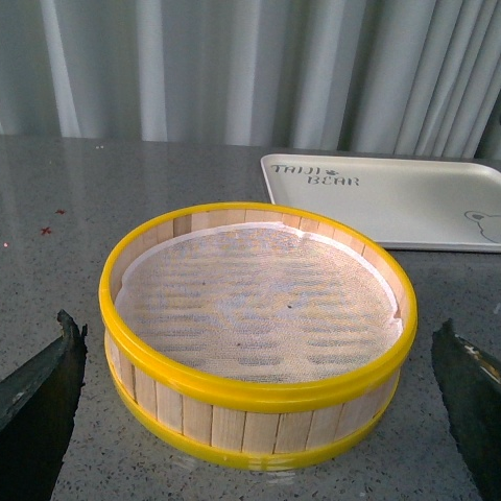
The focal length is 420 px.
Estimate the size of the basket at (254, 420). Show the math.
Actual size ≈ 18.6 cm
Edge pixels: (99, 297), (399, 372)
Size in the image = sqrt((399 - 99)^2 + (372 - 297)^2) = 309 px
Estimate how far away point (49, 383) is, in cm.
7.9
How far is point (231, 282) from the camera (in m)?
0.349
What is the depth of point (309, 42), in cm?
66.8
